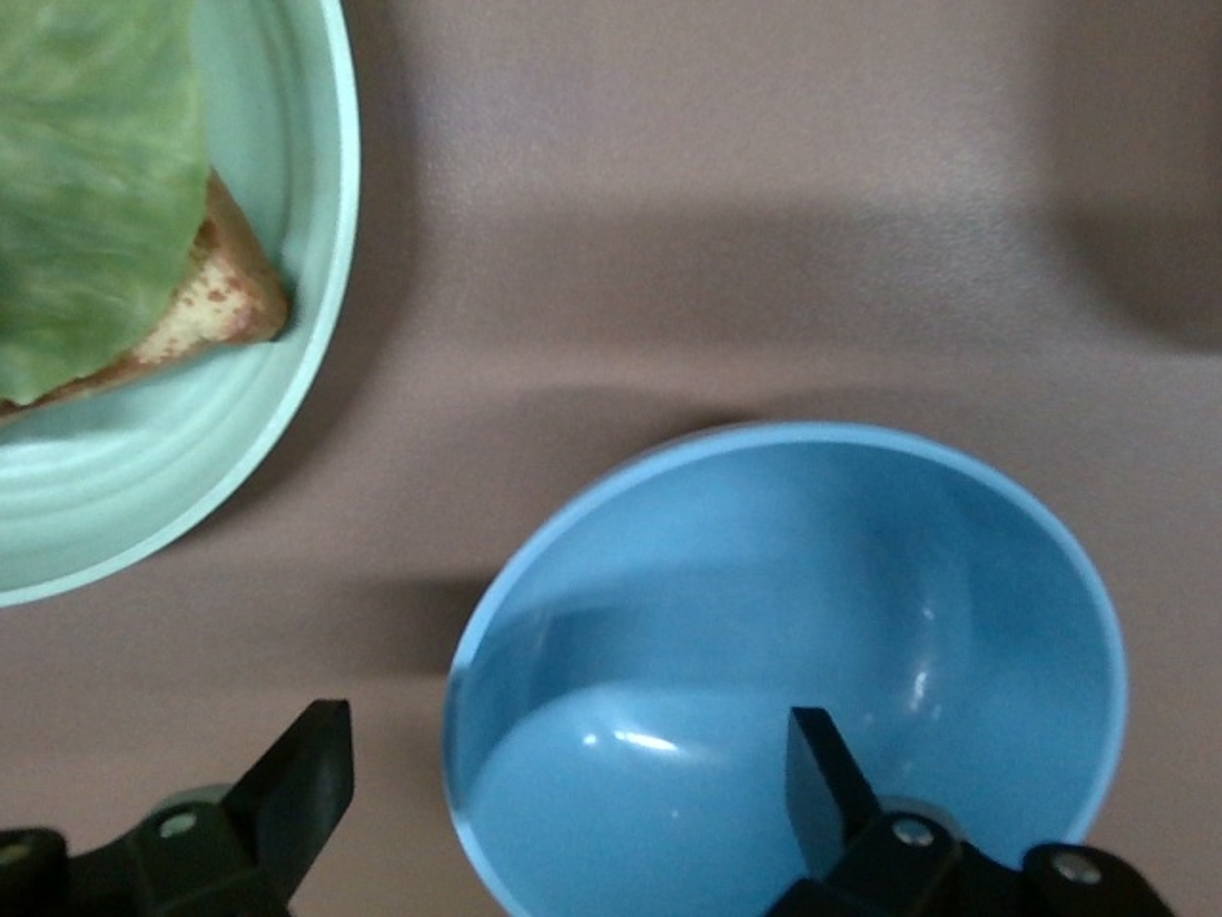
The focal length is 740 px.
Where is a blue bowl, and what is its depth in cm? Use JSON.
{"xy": [757, 572], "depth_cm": 18.9}
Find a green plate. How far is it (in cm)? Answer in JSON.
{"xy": [107, 476], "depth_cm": 17.0}
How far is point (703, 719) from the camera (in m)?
0.20
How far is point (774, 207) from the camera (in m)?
0.17
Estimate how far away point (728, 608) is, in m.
0.19
